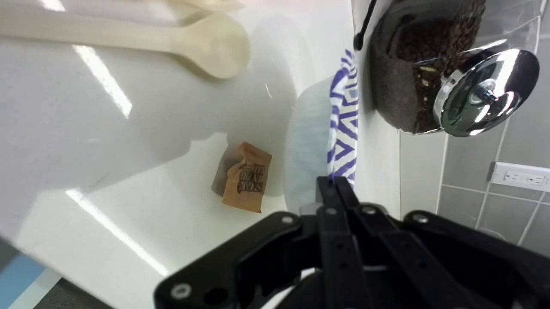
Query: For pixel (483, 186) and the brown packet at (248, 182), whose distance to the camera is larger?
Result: Pixel (483, 186).
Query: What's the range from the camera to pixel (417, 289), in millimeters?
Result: Approx. 79 mm.
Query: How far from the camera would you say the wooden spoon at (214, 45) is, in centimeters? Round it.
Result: Approx. 18 cm.
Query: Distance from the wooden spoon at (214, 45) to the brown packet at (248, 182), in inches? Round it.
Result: Approx. 4 in.
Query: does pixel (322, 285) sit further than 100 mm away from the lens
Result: No.
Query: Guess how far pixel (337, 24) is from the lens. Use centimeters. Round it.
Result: Approx. 34 cm.
